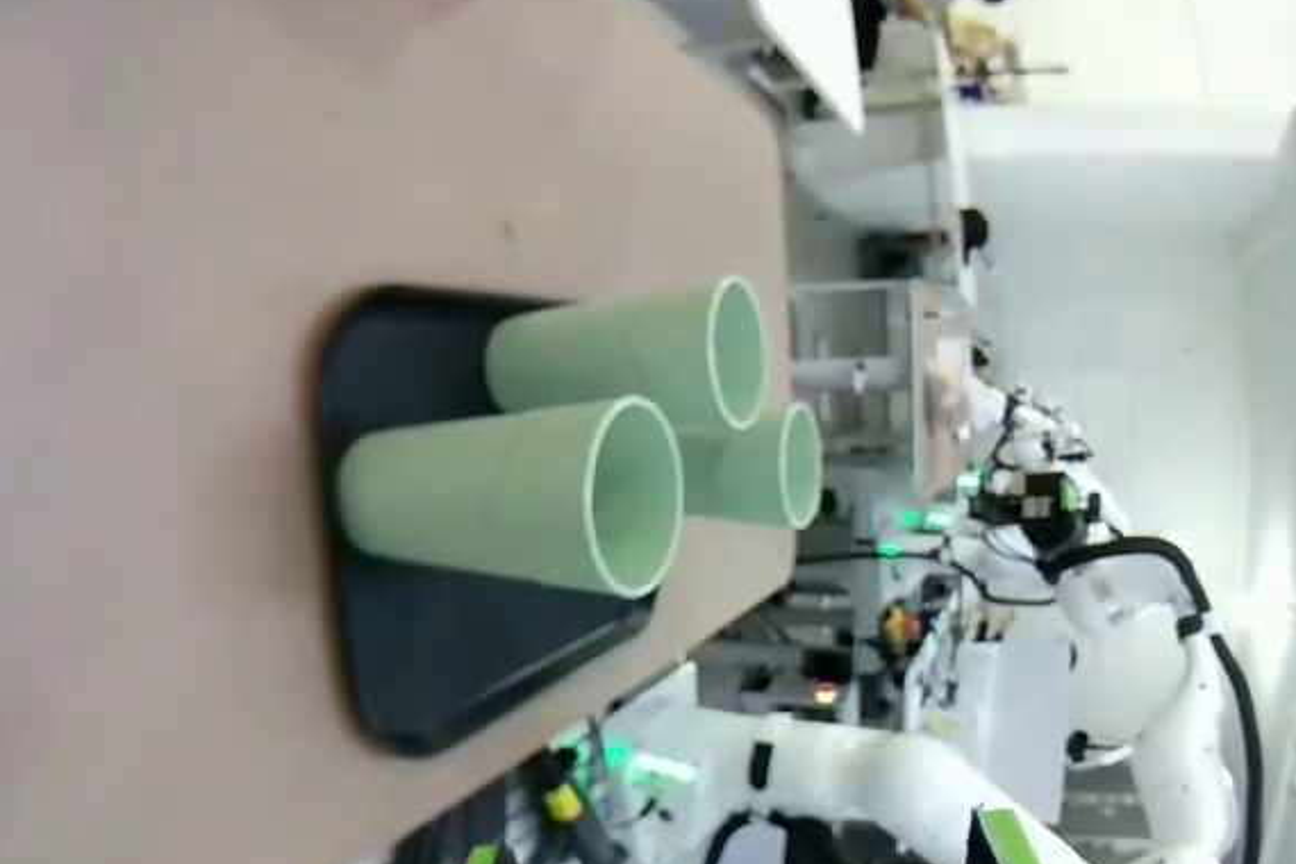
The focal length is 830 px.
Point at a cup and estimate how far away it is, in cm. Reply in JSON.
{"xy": [558, 496], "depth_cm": 32.5}
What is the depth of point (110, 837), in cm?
27.5
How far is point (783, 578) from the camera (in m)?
1.036
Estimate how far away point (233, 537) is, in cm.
34.1
